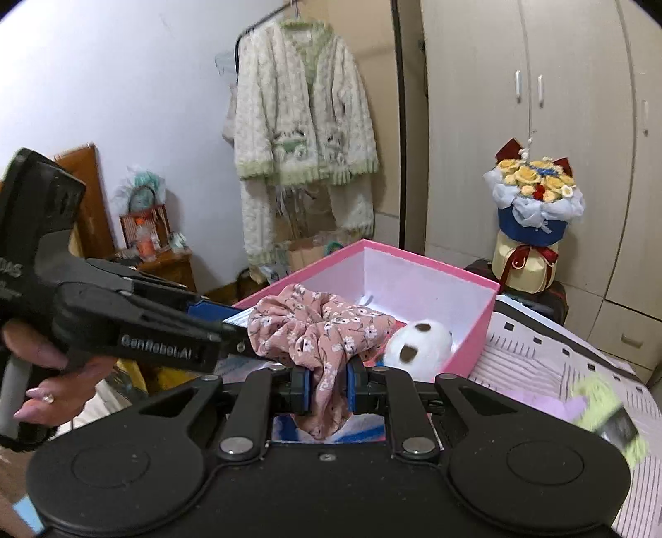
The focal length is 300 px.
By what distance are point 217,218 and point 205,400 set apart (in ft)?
5.329

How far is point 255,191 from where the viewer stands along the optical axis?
103.1cm

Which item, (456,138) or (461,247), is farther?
(461,247)

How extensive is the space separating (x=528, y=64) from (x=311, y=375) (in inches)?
40.08

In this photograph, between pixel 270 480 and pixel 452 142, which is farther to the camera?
pixel 452 142

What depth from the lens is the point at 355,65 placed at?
0.962 meters

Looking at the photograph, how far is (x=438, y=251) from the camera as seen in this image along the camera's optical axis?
42.63 inches

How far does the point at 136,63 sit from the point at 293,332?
1.580m

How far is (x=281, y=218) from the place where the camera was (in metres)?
1.599

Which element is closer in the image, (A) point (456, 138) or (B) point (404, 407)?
(B) point (404, 407)

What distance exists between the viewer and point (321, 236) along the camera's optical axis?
1308 millimetres

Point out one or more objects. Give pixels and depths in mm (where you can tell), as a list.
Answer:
- pink floral scrunchie (319, 327): 134 mm
- striped tabletop (579, 373): 315 mm
- green yarn ball (608, 410)
- white plush ball (416, 346): 303 mm
- purple plush (573, 408): 205 mm

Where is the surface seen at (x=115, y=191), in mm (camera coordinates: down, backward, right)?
(-439, -1122, -973)

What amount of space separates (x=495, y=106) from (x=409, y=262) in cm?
73.6

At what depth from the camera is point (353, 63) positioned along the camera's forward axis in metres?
0.957

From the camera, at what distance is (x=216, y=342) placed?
13.8cm

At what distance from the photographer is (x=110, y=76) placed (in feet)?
2.903

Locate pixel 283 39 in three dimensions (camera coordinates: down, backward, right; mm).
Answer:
(-851, -795, -150)
